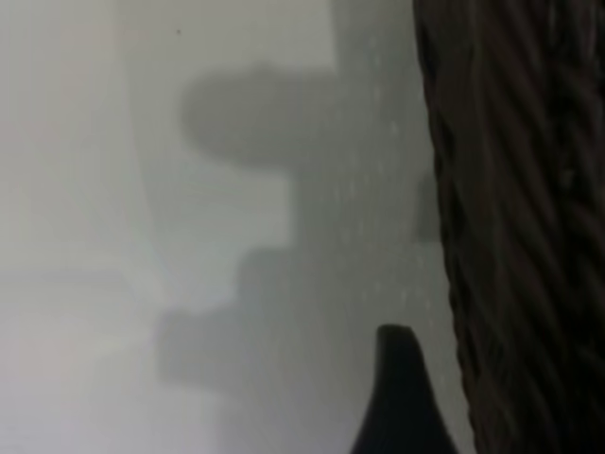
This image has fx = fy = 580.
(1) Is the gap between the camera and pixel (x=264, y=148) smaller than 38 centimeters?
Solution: yes
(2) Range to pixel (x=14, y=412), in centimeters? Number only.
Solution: 21.0
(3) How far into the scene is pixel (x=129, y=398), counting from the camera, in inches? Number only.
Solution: 8.3
